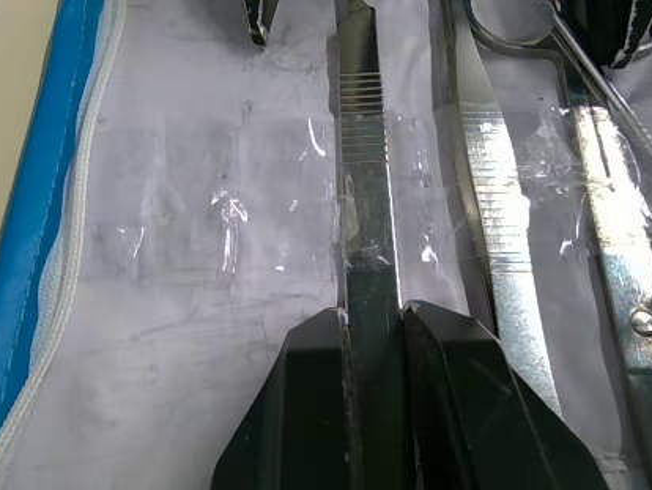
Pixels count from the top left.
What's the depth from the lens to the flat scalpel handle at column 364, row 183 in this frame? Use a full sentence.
The camera sees the flat scalpel handle at column 364, row 183 at a depth of 12.0 centimeters.
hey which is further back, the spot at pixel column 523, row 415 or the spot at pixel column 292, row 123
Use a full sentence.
In this photo, of the spot at pixel column 523, row 415 and the spot at pixel column 292, row 123, the more distant one is the spot at pixel column 292, row 123.
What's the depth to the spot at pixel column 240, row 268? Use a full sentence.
The spot at pixel column 240, row 268 sits 11.4 centimeters from the camera.
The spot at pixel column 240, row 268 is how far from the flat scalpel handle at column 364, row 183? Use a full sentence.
Going straight from the flat scalpel handle at column 364, row 183 to the spot at pixel column 240, row 268 covers 2.9 centimeters.
